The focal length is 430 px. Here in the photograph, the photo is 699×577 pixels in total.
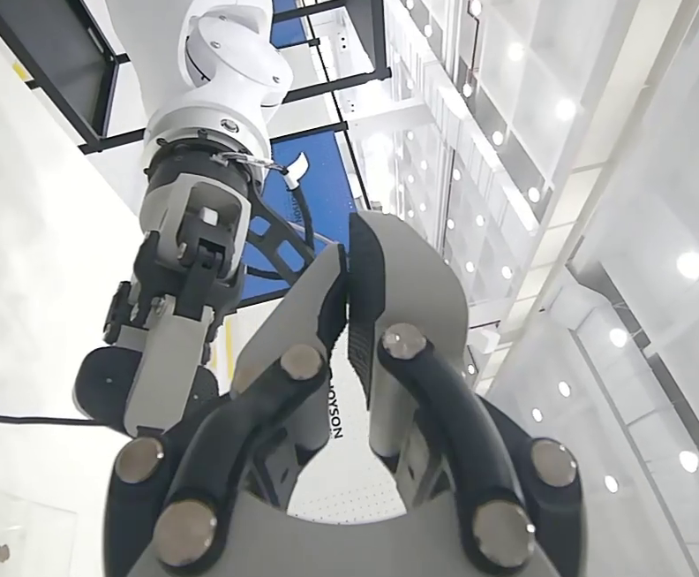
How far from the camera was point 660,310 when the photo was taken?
305.2 cm

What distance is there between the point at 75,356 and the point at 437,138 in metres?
4.360

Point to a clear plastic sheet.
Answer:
(42, 535)

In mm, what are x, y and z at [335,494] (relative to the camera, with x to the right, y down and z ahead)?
(-38, 584, 1383)

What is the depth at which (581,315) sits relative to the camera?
377.5 centimetres

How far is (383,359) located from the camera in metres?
0.087

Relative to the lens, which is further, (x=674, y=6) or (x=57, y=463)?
(x=674, y=6)

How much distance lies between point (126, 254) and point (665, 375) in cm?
382.7

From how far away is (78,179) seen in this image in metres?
0.467

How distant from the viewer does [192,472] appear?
7.1 cm

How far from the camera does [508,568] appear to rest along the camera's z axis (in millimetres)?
61

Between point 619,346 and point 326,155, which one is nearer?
point 326,155

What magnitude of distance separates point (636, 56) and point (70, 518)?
10.653 feet

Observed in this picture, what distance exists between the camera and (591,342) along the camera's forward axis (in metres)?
3.768

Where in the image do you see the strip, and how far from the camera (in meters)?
(17, 418), 0.356 meters

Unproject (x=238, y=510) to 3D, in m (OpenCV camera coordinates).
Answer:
(-0.016, 0.031, 0.069)

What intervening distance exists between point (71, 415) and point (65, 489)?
0.062m

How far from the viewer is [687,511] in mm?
3248

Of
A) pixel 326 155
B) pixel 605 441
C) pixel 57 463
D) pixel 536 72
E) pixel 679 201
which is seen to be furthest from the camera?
pixel 605 441
